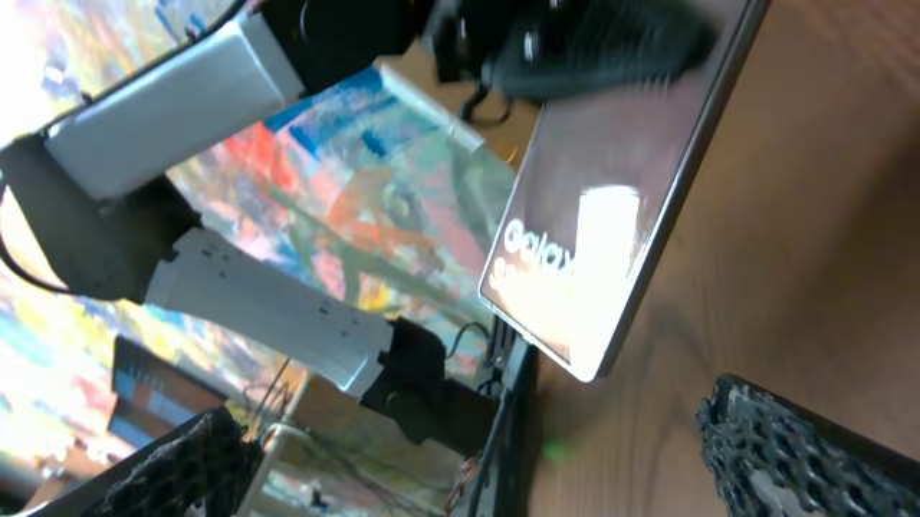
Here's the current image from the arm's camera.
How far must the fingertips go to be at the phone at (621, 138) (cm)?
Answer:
11.2 centimeters
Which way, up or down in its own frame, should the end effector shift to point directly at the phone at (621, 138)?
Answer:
up
